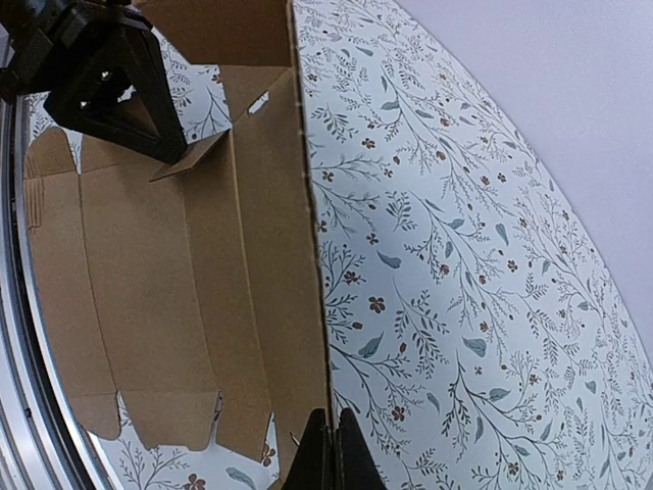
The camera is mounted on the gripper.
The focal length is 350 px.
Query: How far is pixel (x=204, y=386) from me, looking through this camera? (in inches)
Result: 8.9
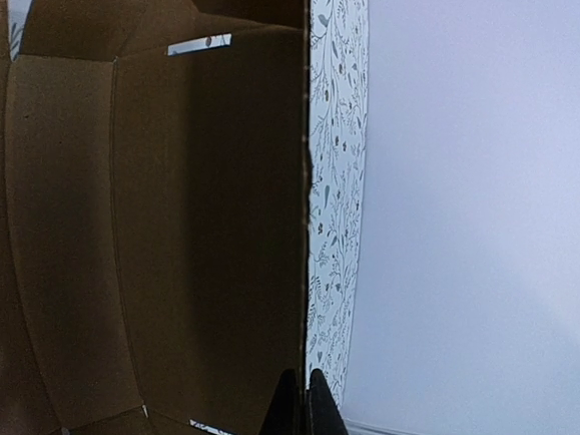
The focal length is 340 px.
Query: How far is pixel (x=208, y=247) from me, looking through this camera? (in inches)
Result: 6.4
